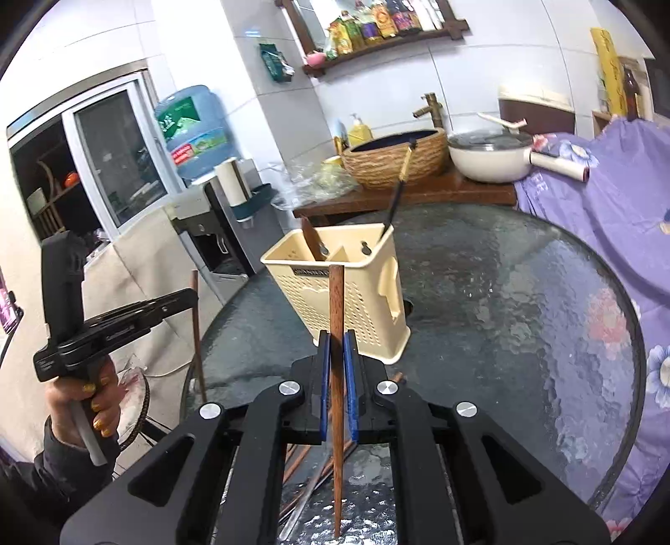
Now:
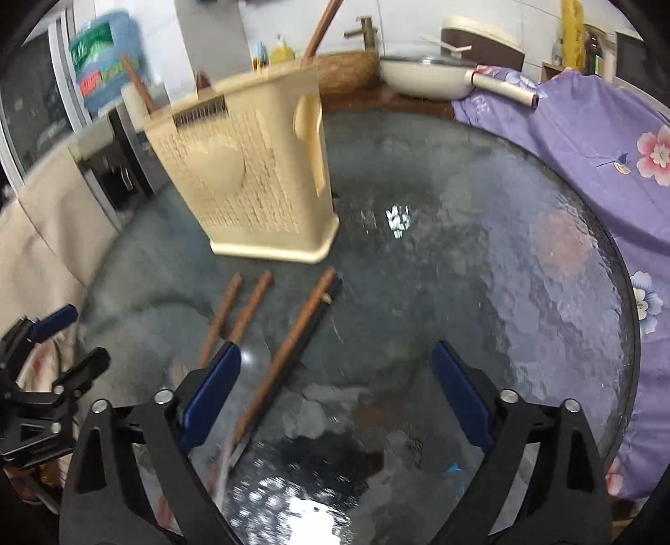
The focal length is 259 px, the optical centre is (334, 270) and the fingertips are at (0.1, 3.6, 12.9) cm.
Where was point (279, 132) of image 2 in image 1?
[369, 294]
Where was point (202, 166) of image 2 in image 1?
[313, 299]
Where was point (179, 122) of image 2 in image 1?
[297, 271]
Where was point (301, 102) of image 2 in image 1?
[384, 268]
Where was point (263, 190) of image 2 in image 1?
[355, 319]
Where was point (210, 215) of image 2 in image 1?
[315, 323]
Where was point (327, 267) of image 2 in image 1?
[398, 368]
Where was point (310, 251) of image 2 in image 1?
[387, 357]
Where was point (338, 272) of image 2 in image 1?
[406, 372]
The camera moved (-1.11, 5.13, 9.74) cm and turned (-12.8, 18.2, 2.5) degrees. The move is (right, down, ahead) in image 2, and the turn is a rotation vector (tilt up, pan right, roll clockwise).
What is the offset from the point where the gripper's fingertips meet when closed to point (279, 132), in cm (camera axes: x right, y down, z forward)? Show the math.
Same point in image 1: (369, 294)
Lens distortion: too large to triangulate
Depth: about 13.5 cm
Right of the camera: about -3.2 cm
Down from the camera: about -8.2 cm
Offset = (right, down, depth) - fingertips = (-3.2, -8.2, 13.5) - (0.1, 3.6, 12.9) = (-3.3, -11.8, 0.6) cm
Between the fingers? no
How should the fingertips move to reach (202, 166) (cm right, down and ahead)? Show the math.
Same point in image 1: (313, 299)
Lens distortion: too large to triangulate
Depth: about 16.7 cm
Right of the camera: about -10.1 cm
Down from the camera: about -7.9 cm
Offset = (right, down, depth) - fingertips = (-10.1, -7.9, 16.7) - (0.1, 3.6, 12.9) = (-10.2, -11.5, 3.8) cm
Between the fingers? no
